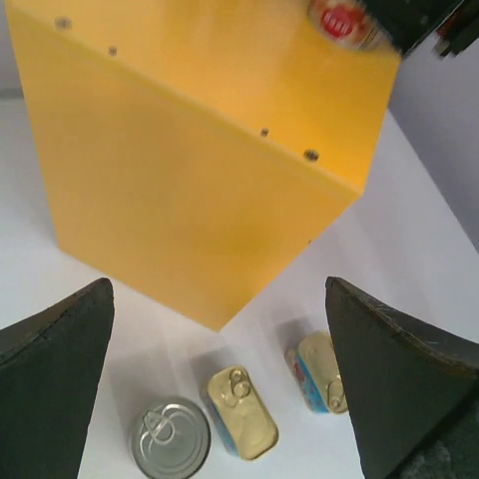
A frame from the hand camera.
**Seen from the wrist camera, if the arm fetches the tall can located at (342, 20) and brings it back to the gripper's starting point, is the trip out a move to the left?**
no

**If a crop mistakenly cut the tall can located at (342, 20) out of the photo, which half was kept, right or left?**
left

